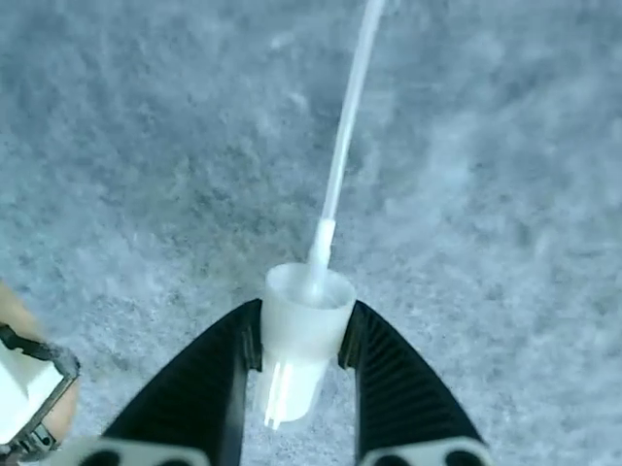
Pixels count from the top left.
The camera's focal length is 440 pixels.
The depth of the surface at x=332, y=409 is 16.6 cm.
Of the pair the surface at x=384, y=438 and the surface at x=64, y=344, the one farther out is the surface at x=64, y=344.
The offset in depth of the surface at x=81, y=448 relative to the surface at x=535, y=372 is -6.8 cm.
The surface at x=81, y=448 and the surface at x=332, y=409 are 10.7 cm apart.
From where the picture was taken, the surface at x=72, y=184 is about 14.5 cm away.
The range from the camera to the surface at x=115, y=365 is 18.0 cm.
